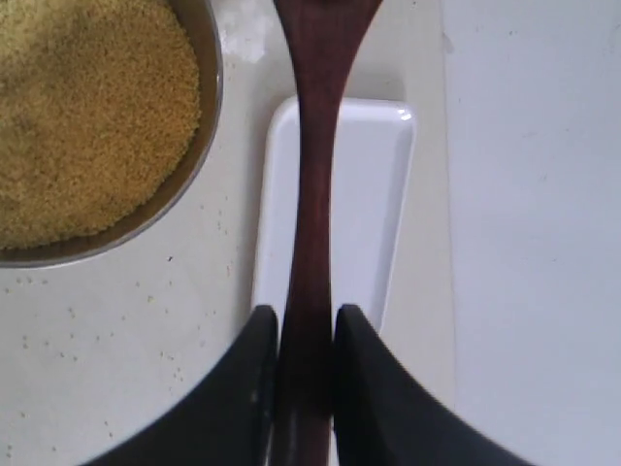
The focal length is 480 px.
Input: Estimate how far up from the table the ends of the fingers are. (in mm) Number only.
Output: 173
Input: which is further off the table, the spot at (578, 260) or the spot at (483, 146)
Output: spot at (578, 260)
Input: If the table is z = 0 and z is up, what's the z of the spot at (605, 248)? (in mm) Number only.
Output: 170
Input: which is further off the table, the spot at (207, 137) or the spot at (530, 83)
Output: spot at (530, 83)
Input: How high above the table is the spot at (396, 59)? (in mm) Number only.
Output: 0
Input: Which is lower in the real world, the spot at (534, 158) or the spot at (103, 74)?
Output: spot at (103, 74)
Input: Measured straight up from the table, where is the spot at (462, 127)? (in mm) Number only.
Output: 19
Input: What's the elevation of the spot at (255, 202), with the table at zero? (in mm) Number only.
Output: 0
